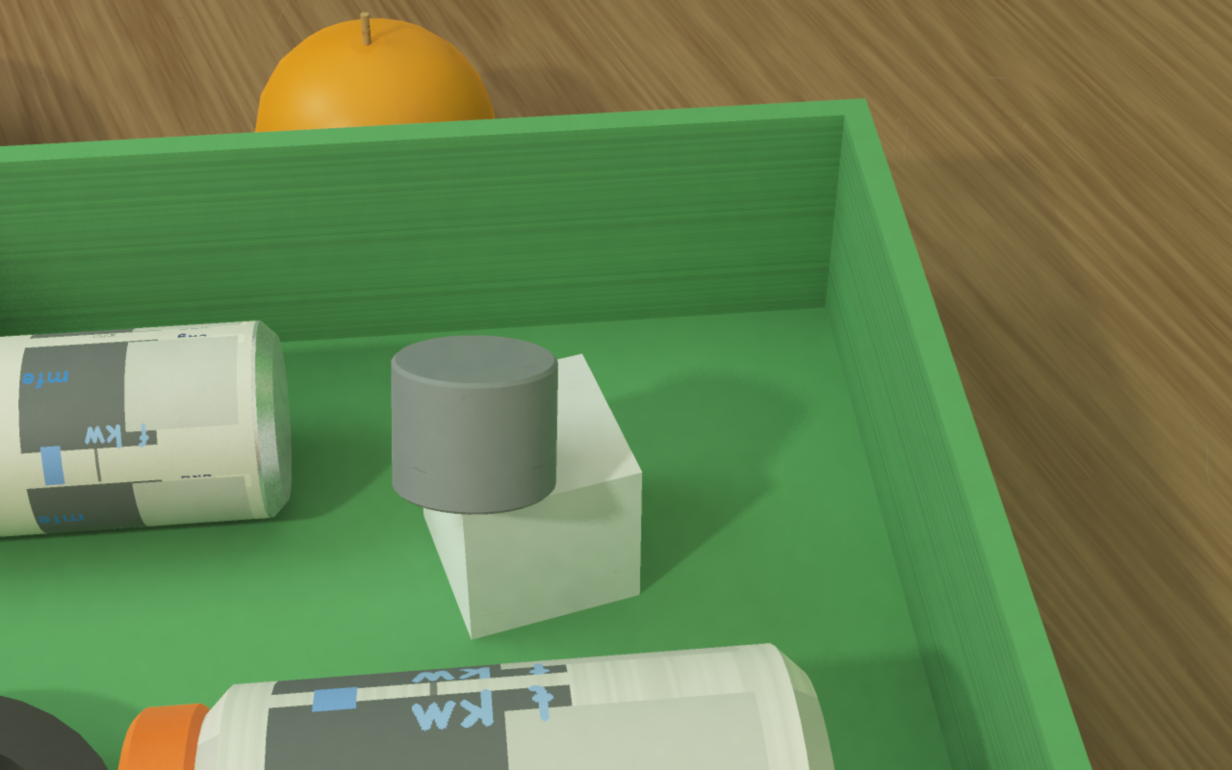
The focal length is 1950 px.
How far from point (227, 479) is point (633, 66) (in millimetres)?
264

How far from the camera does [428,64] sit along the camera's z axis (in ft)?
1.926

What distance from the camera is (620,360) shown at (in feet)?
1.913

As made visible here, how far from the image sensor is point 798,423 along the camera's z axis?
563mm

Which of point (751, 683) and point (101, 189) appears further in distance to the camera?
point (101, 189)

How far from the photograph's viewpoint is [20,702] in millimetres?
459

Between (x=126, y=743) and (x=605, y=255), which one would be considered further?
(x=605, y=255)

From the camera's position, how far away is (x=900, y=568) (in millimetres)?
518

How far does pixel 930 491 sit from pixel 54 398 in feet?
0.729

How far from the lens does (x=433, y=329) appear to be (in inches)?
23.26

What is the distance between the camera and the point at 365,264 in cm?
57.1

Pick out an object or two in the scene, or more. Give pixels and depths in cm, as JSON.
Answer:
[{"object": "cylinder", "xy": [474, 423], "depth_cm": 44.4}]

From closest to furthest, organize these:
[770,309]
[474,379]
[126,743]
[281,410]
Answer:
1. [126,743]
2. [474,379]
3. [281,410]
4. [770,309]

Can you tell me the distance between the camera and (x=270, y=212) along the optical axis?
55.5 cm

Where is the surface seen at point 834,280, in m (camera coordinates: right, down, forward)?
(0.065, -0.031, 0.582)

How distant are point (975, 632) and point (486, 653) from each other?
0.129 metres

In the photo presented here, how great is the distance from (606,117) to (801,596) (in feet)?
0.476

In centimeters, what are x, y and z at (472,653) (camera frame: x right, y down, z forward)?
(-3.7, 6.9, 50.1)
